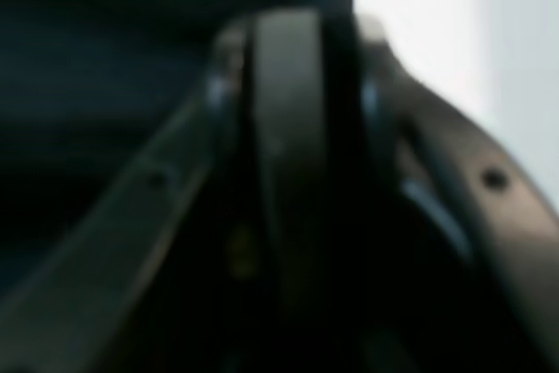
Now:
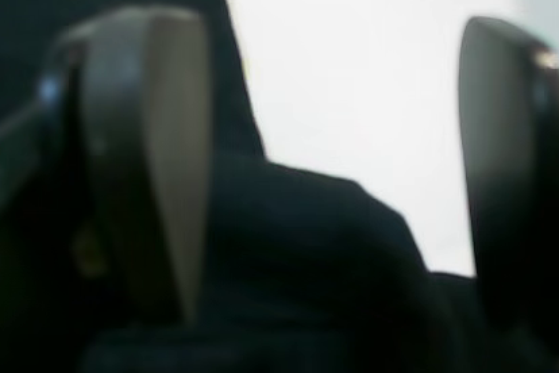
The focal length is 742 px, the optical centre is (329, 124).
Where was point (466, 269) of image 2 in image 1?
hidden
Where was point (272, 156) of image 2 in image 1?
hidden
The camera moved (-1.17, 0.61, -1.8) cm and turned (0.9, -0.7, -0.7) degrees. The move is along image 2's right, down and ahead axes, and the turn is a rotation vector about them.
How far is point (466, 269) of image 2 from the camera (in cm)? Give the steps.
Same point in image 1: hidden, so can't triangulate
Depth ≈ 21.3 cm
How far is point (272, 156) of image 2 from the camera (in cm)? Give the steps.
Same point in image 1: hidden, so can't triangulate
Depth ≈ 21.6 cm
